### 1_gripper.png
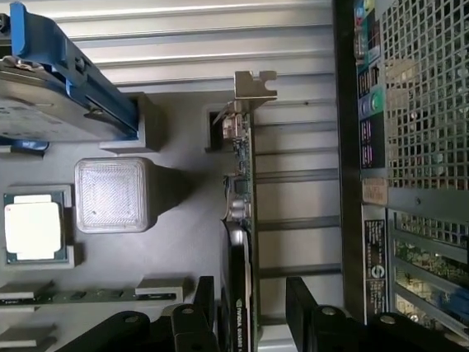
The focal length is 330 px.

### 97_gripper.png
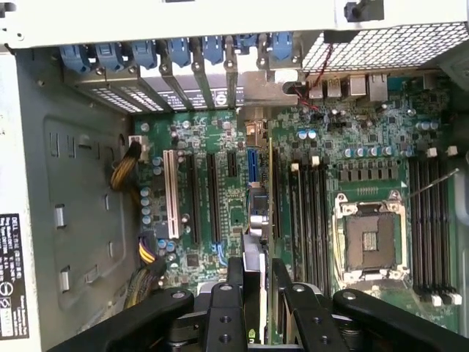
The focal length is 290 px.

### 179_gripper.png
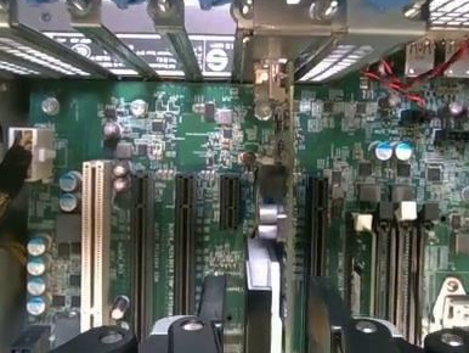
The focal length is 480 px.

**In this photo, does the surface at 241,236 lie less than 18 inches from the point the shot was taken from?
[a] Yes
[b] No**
[a] Yes

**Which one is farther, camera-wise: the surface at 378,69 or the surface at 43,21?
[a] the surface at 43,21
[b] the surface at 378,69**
[b] the surface at 378,69

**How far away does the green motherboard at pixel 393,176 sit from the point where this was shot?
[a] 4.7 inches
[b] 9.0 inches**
[b] 9.0 inches

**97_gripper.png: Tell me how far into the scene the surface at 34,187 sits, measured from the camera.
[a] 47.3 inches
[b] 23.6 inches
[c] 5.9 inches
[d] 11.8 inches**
[c] 5.9 inches

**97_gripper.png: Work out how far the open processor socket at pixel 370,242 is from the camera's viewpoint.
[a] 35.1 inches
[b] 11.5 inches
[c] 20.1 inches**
[b] 11.5 inches

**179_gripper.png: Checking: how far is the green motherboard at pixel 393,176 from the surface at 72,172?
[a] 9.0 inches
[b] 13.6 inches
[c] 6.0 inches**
[c] 6.0 inches

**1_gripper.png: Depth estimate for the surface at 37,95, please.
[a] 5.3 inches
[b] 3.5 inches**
[a] 5.3 inches

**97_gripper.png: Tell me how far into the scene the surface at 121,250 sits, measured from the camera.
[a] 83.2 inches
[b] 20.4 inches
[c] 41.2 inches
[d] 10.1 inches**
[d] 10.1 inches

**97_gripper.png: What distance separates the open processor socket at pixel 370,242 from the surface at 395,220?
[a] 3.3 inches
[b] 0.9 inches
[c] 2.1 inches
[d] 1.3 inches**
[d] 1.3 inches

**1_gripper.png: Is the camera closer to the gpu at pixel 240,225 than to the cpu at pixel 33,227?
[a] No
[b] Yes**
[b] Yes

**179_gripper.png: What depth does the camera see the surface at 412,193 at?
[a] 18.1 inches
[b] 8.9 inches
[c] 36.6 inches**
[b] 8.9 inches

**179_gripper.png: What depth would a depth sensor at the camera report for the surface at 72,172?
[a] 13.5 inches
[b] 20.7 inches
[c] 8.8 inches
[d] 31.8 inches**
[c] 8.8 inches

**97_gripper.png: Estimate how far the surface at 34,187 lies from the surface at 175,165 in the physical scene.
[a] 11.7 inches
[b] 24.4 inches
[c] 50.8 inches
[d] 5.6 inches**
[d] 5.6 inches

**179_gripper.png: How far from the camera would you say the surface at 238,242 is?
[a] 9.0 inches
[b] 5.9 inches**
[a] 9.0 inches

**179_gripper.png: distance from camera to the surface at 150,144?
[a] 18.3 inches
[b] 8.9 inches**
[b] 8.9 inches

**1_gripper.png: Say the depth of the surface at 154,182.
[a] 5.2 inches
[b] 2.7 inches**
[a] 5.2 inches

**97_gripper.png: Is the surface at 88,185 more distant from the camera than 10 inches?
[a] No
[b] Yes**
[a] No

